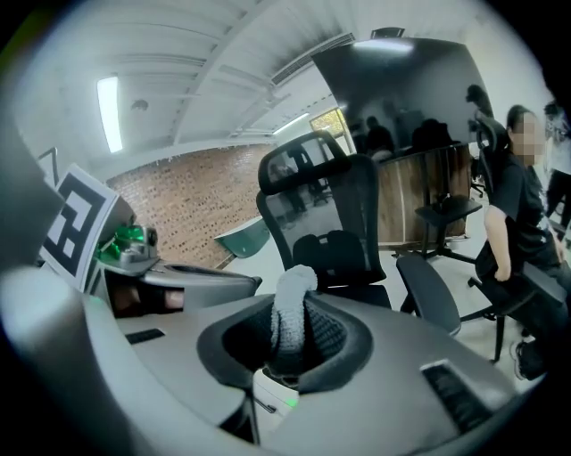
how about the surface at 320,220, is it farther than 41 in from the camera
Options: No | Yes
No
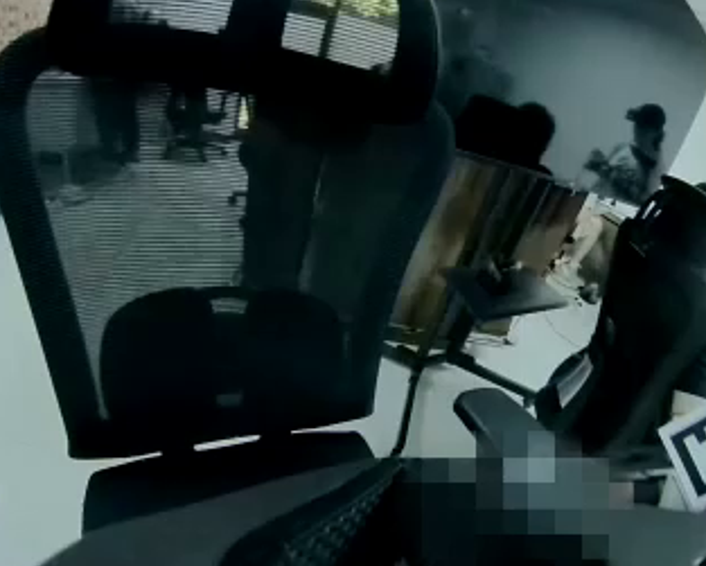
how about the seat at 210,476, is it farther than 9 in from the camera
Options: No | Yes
Yes
